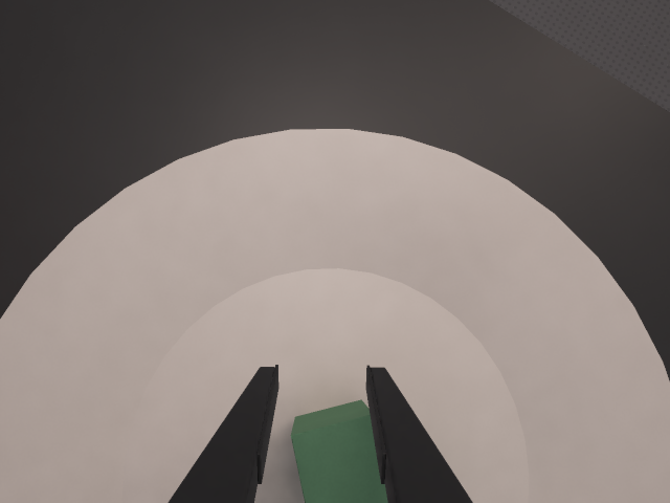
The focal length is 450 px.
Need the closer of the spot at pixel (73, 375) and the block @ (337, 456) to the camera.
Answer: Closer: the block @ (337, 456)
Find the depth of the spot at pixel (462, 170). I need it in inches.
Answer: It's about 7 inches away.
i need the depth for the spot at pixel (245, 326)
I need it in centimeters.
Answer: I'd estimate 18 centimeters.
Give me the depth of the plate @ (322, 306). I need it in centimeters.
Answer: The plate @ (322, 306) sits about 18 centimeters away.
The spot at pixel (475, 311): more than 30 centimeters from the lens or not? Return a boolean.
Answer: False
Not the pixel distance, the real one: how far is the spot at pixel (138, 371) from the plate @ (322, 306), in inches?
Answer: Estimated: 3 inches.
